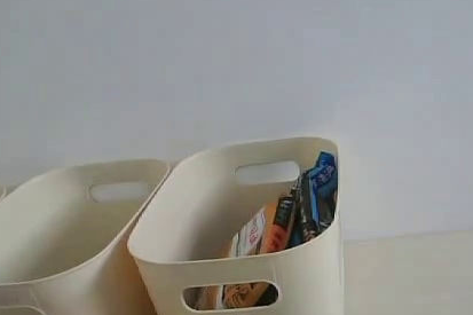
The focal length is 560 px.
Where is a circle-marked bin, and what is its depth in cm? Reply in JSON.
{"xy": [202, 205], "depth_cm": 64.3}
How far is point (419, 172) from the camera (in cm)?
64.4
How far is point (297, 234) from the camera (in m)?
0.529
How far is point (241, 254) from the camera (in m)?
0.548
